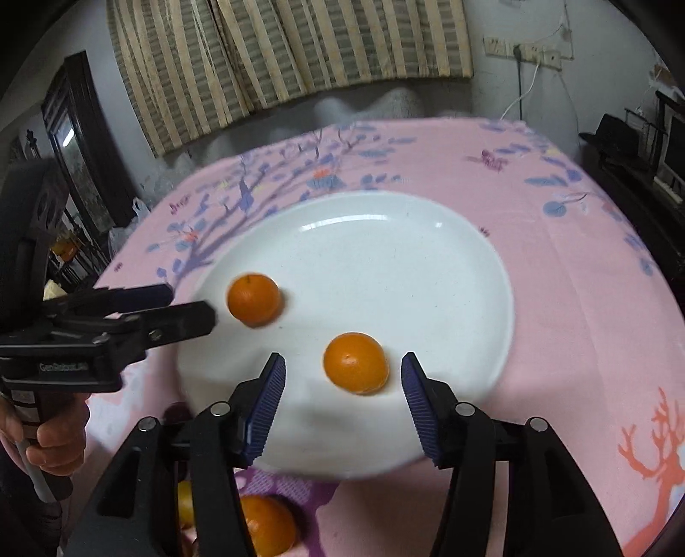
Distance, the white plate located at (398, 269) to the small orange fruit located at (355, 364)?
4.2 inches
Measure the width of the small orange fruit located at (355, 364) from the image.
1.5 inches
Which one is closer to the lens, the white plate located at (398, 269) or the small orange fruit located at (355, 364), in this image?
The small orange fruit
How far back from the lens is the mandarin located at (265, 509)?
3.9 inches
